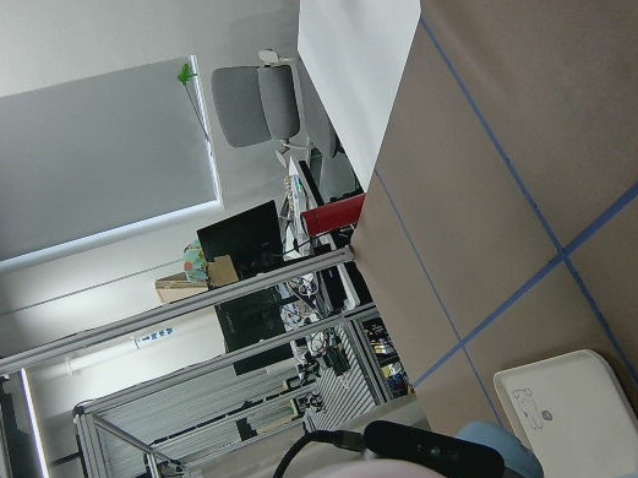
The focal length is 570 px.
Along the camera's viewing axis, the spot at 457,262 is 94.6 cm out.
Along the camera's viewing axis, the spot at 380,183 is 117.2 cm out.
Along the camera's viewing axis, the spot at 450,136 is 84.0 cm out.
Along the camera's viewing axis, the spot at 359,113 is 145.1 cm out.
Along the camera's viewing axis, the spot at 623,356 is 61.3 cm out.
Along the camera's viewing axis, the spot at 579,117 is 57.2 cm out.
